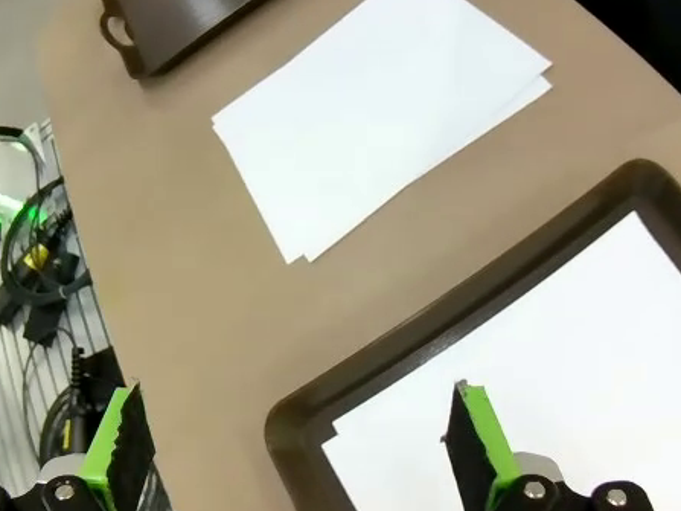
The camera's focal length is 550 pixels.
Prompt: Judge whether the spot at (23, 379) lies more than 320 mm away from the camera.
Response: yes

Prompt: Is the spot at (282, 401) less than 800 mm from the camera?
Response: yes

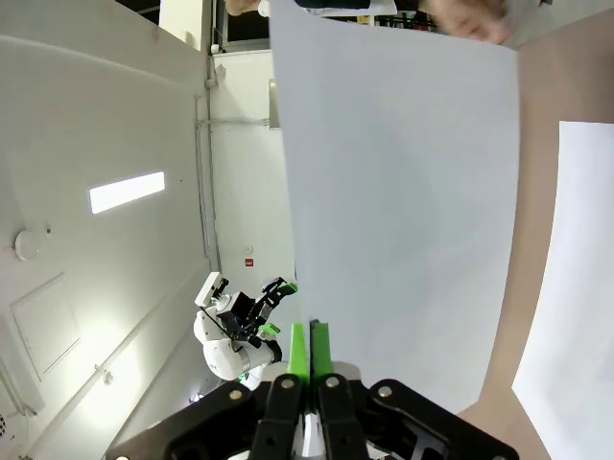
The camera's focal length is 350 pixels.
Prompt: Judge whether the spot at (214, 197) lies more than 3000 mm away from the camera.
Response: yes

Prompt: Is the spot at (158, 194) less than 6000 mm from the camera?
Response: yes

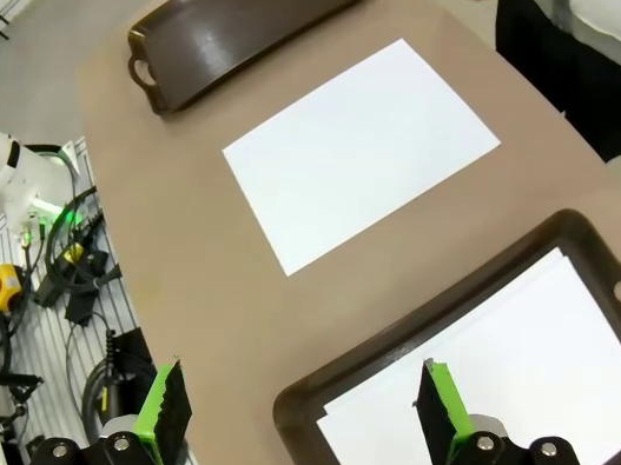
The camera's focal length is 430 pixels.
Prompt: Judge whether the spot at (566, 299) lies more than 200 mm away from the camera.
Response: yes

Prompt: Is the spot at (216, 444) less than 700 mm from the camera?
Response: yes

